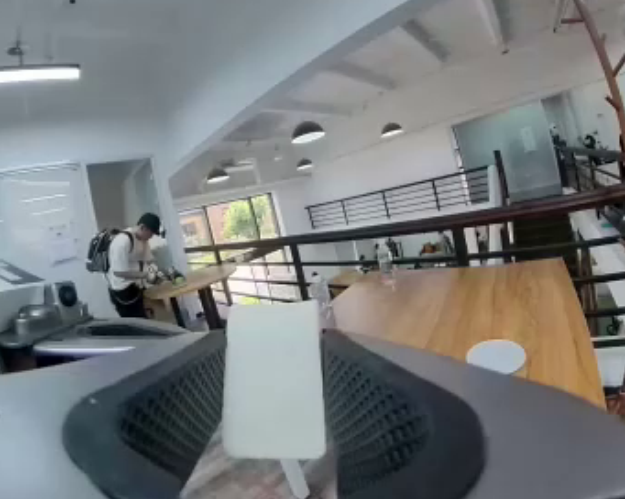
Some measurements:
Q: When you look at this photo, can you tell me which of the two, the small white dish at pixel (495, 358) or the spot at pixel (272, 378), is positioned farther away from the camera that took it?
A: The small white dish.
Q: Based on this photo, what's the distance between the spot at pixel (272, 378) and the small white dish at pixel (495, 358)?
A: 0.78 m.
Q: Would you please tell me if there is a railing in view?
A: Yes, there is.
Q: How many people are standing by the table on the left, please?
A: There is one person standing by the table on the left.
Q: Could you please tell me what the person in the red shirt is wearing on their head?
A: The person's shirt is actually white, and they are wearing a dark cap.
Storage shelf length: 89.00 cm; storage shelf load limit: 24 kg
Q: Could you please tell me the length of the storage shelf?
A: It is 89.00 cm.
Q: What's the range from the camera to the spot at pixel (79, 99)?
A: 2.32 m.
